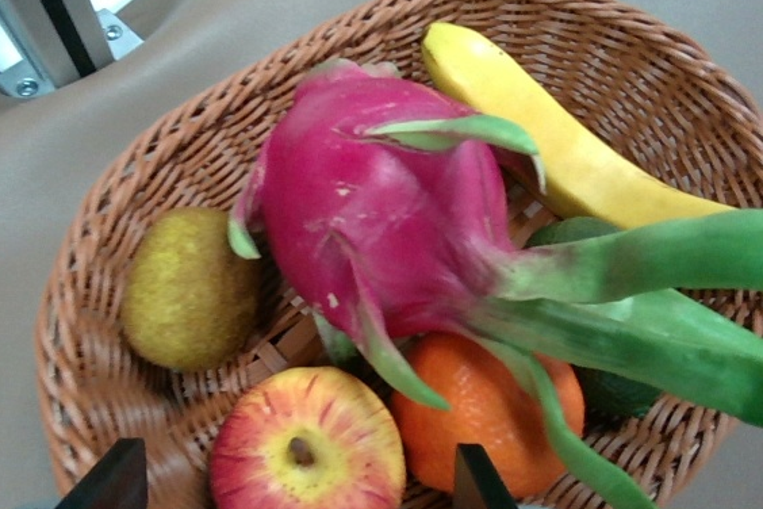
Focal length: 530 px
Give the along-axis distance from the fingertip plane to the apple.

around 1.2 cm

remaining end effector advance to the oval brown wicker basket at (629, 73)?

around 13.0 cm

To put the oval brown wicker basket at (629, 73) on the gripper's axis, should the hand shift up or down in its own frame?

up

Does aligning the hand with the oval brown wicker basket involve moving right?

yes

